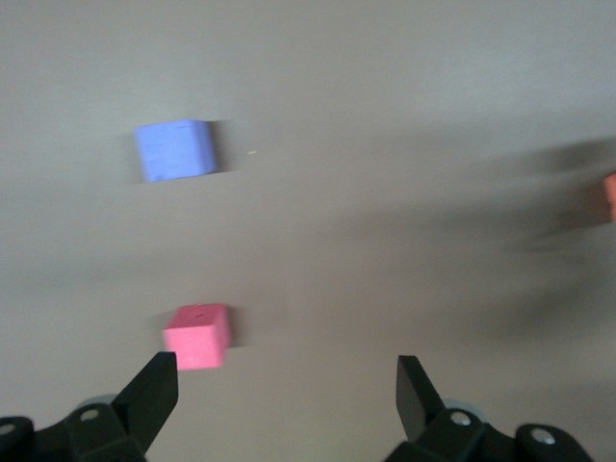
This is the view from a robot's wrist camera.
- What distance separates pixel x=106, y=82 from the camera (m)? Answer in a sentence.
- The camera is separated from pixel x=106, y=82 by 0.424 meters.
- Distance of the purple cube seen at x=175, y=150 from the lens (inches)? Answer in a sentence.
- From the viewpoint of this photo, the purple cube seen at x=175, y=150 is 15.3 inches away.
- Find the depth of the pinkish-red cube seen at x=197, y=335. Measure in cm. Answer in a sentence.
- The distance between the lens and the pinkish-red cube seen at x=197, y=335 is 44.9 centimeters.
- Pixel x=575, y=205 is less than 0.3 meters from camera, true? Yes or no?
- No
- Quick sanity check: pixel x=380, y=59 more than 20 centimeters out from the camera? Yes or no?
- Yes
